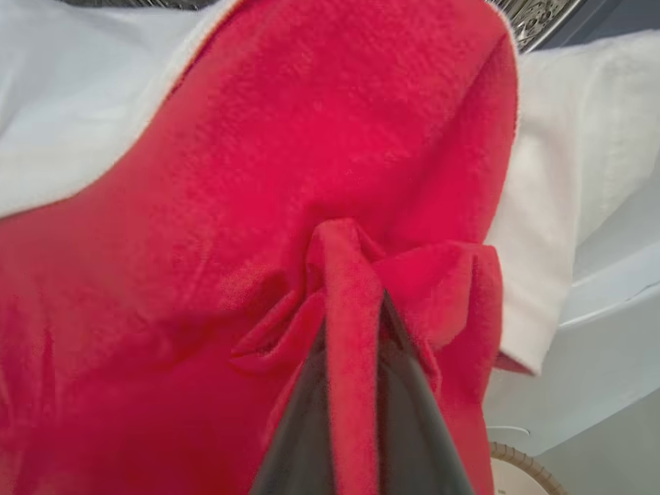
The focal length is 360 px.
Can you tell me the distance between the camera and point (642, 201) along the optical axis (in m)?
0.135

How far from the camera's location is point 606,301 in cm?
16.0

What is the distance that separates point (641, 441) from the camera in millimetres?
417

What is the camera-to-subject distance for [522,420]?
10.76 inches

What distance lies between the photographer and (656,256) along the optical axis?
0.478ft

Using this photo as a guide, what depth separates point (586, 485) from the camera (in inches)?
14.85
